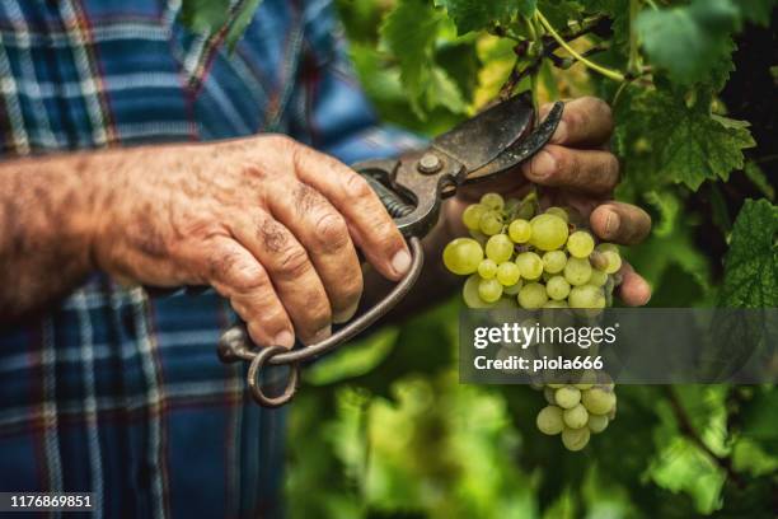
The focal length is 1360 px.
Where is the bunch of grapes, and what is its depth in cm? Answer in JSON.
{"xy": [542, 283], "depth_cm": 69.2}
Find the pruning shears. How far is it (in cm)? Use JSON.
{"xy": [411, 215], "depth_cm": 69.6}
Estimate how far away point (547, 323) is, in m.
0.682
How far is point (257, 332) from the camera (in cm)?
68.4
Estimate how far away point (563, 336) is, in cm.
68.2
